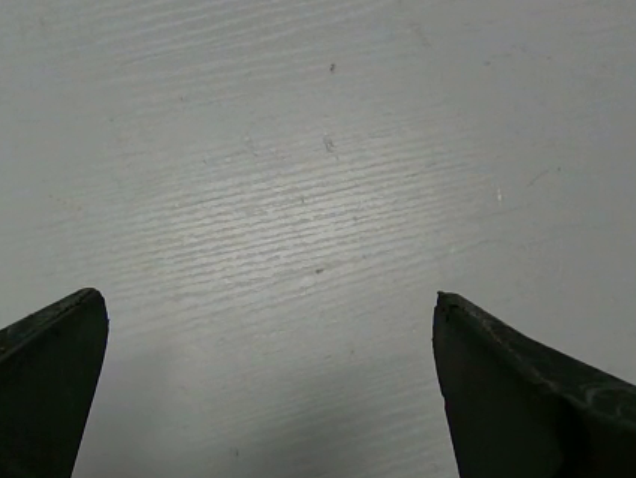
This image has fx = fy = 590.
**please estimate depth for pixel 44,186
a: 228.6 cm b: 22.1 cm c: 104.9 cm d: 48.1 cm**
b

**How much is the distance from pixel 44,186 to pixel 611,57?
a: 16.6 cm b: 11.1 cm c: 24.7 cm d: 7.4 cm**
c

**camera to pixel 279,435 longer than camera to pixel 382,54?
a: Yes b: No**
b

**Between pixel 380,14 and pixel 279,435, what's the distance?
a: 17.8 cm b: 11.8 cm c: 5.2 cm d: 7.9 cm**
a

